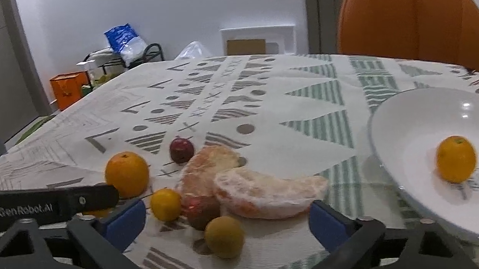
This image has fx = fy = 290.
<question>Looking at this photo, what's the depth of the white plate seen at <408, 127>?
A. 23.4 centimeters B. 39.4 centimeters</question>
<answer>A</answer>
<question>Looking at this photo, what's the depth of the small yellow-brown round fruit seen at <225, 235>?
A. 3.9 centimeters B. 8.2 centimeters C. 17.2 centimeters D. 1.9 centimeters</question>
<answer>C</answer>
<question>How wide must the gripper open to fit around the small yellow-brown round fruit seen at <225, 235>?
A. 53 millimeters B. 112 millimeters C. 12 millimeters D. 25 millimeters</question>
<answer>D</answer>
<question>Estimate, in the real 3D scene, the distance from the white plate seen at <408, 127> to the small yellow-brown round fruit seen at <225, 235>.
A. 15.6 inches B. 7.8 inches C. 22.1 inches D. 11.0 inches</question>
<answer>B</answer>
